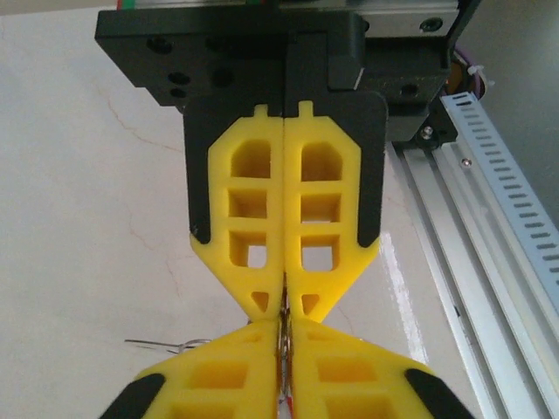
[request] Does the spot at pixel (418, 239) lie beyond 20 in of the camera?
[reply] nope
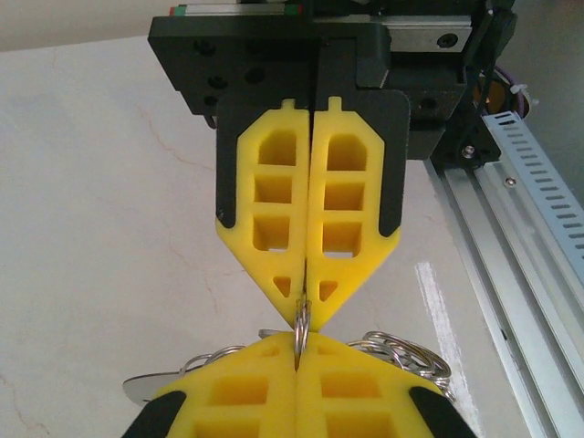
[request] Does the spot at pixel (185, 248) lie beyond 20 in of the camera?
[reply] nope
